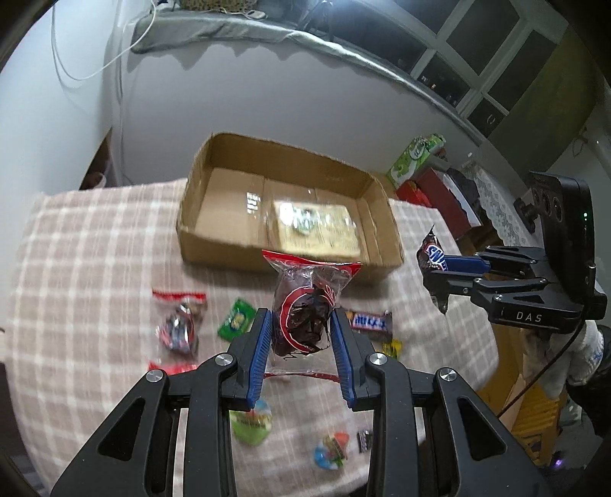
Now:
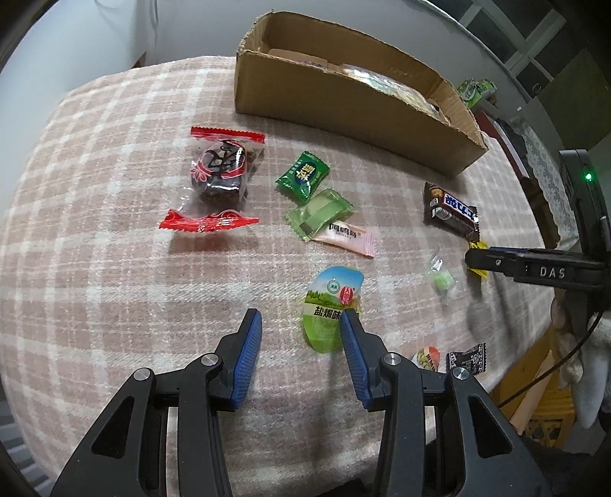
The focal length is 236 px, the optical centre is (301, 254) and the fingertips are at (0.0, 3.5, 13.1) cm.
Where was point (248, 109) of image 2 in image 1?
[192, 260]
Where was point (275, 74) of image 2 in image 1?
[207, 247]
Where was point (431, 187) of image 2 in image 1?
[344, 311]
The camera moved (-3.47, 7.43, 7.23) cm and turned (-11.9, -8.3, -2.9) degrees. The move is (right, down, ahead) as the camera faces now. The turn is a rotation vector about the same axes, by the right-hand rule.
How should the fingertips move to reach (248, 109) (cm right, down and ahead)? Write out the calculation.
Match in image 1: (192, 260)
Lens distortion: too large to triangulate
Estimated depth ≈ 16.5 cm
Right of the camera ≈ -4.4 cm
Down from the camera ≈ -12.0 cm
Offset = (right, down, depth) − fingertips = (-4.4, -12.0, 16.5) − (0.0, 3.5, 13.1) = (-4.4, -15.5, 3.4) cm
Would closing now pinch that exact spot? no
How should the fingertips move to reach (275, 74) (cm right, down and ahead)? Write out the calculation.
Match in image 1: (207, 247)
Lens distortion: too large to triangulate
Estimated depth ≈ 13.1 cm
Right of the camera ≈ -1.8 cm
Down from the camera ≈ -12.8 cm
Offset = (right, down, depth) − fingertips = (-1.8, -12.8, 13.1) − (0.0, 3.5, 13.1) = (-1.8, -16.3, 0.0) cm
Would closing now pinch that exact spot? no
